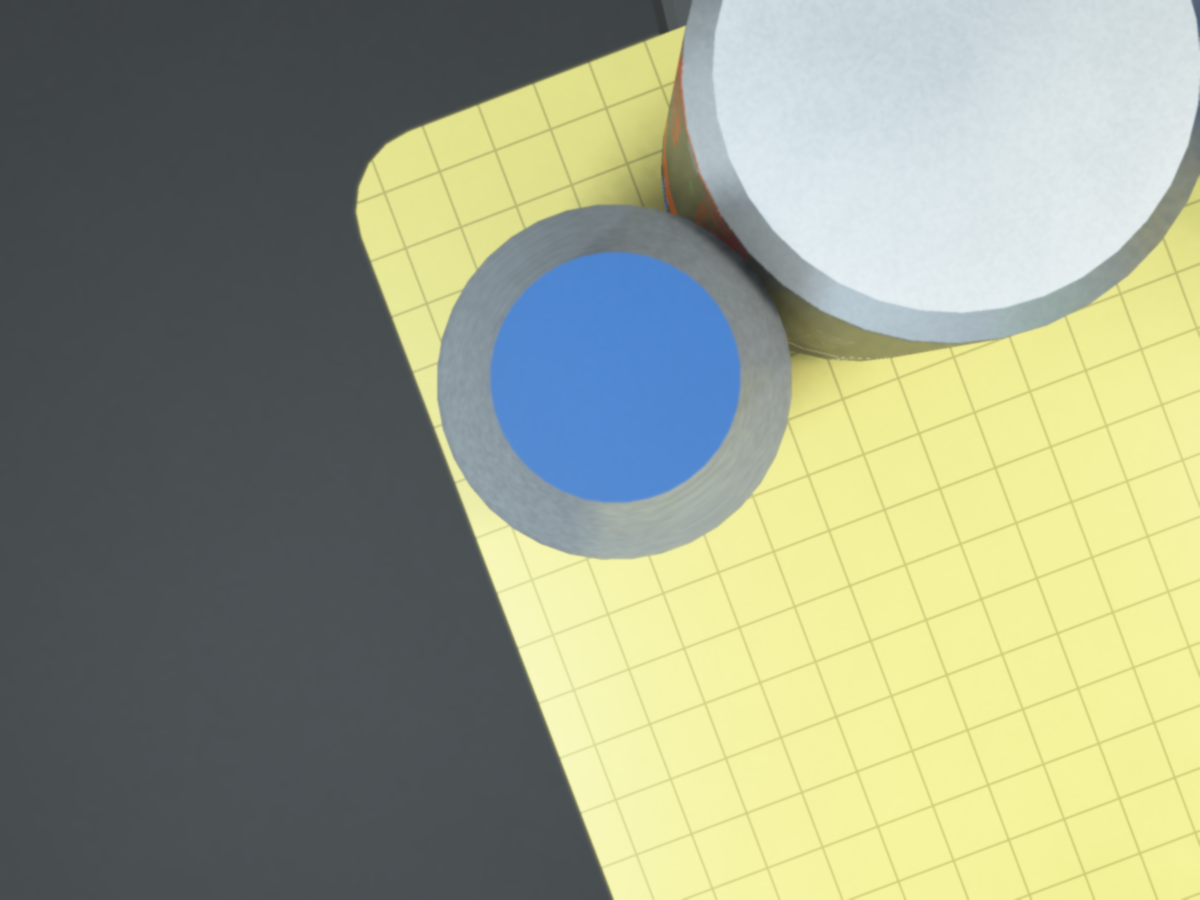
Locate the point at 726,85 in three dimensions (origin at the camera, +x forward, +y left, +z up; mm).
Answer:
(257, -17, 49)

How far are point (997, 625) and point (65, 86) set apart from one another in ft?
3.119

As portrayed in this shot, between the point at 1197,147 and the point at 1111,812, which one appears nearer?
the point at 1197,147

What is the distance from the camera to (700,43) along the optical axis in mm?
259

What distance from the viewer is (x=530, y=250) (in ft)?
0.857

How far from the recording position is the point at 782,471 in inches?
14.51

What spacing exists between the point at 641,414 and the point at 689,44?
2.42 inches

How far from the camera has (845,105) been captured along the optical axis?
25.7cm

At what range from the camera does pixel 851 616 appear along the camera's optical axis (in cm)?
36.9

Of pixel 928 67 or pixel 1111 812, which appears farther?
pixel 1111 812

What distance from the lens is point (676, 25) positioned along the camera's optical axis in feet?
1.207

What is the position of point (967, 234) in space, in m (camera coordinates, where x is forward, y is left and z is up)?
(0.258, -0.050, 0.029)

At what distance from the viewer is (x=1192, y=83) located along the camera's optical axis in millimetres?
257

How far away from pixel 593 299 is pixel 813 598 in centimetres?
15.5

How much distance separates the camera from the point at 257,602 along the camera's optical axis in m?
1.193

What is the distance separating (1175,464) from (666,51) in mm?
127

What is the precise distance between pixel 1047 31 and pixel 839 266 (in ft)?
0.139

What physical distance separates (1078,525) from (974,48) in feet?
0.451

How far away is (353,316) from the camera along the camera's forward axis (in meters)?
1.188

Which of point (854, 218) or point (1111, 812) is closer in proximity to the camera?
point (854, 218)

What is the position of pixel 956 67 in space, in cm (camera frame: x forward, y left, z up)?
(25.7, -4.8, 5.2)
